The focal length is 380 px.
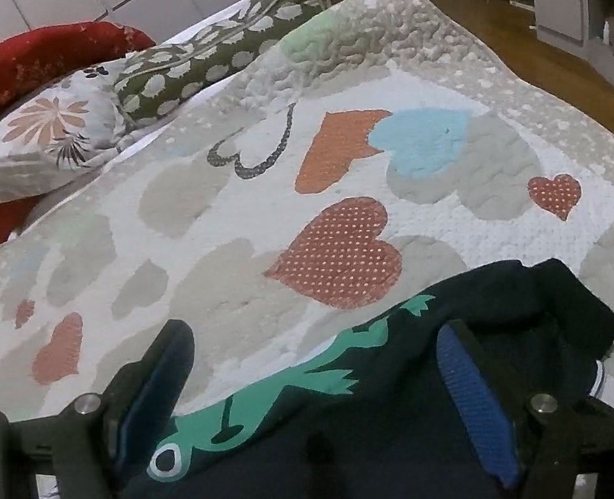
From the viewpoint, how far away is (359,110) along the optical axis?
1.192ft

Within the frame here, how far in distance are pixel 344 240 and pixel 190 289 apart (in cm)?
13.3

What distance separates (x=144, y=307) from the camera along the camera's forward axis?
313mm

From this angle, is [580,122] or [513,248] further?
[580,122]

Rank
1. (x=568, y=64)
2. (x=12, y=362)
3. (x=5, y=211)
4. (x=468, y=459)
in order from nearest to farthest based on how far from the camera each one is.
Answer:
1. (x=468, y=459)
2. (x=12, y=362)
3. (x=5, y=211)
4. (x=568, y=64)

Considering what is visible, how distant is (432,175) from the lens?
10.98 inches

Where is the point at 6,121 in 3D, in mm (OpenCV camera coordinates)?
(-581, -232, 533)

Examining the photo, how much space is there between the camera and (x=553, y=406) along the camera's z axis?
0.224 ft

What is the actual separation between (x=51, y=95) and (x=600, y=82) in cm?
164.8

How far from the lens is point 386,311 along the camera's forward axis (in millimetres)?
210

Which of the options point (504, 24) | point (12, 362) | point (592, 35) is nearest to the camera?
point (12, 362)

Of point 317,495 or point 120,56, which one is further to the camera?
point 120,56

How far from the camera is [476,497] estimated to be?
0.136m

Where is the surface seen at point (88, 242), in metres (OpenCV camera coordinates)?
(-0.267, -0.004, 0.412)

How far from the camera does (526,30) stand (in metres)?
1.340

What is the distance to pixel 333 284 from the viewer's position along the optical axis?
0.256 metres

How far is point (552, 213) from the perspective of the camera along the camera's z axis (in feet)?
0.734

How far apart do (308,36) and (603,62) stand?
1280mm

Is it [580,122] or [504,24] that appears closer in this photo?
[580,122]

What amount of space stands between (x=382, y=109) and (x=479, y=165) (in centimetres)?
12.1

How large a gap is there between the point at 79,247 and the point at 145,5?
1.737 meters

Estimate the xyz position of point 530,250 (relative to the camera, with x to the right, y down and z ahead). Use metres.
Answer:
(0.144, 0.003, 0.216)

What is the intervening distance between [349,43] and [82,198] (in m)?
0.447
